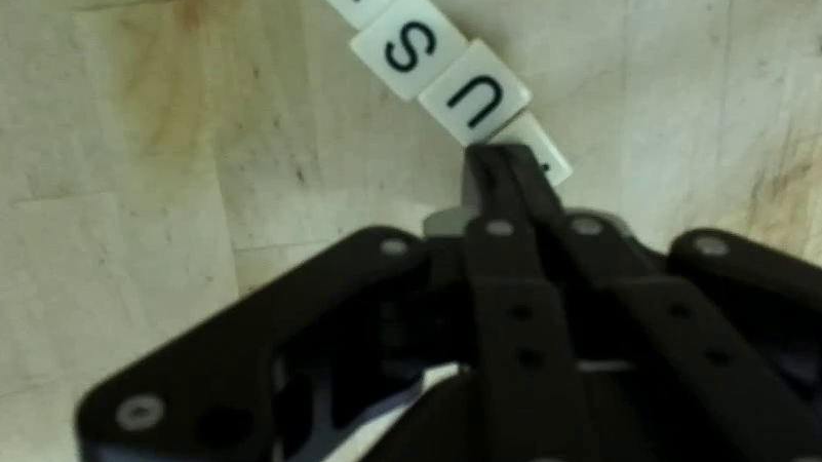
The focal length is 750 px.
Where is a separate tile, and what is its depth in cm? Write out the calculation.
Pixel: (409, 44)
Edges: (377, 74), (442, 13)
Span in the image = sqrt((442 - 377)^2 + (74 - 13)^2) = 89 px
Real span ≈ 1.9 cm
Distance from the camera = focal length * real span / span in the image = 750 * 1.9 / 89 = 16.0 cm
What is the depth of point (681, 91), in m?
0.17
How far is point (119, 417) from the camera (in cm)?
8.5
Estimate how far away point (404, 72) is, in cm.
16.0
